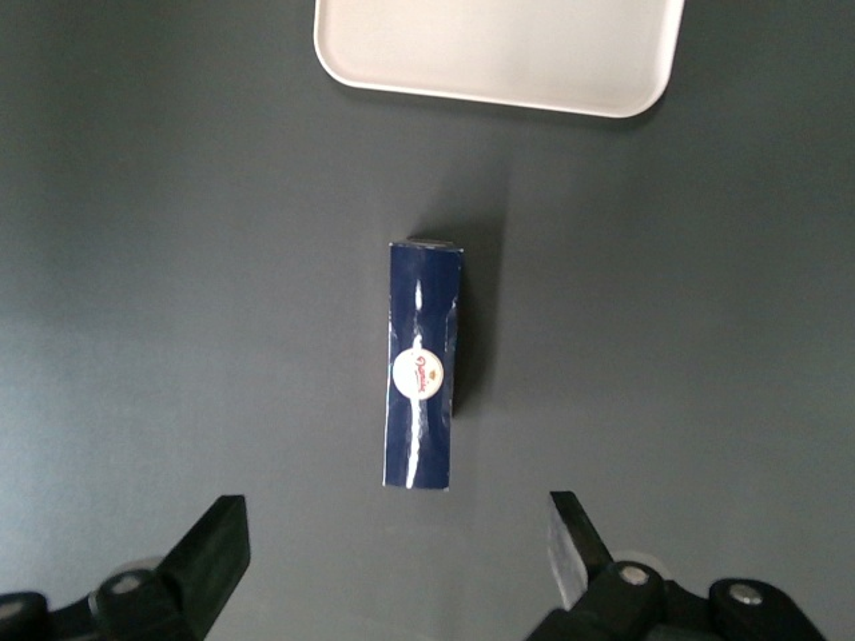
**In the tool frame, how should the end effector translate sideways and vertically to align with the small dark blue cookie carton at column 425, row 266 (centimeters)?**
You'd move 1.0 cm to the right and 6.5 cm up.

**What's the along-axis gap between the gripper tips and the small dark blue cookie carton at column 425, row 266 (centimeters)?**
Still 12.8 cm.

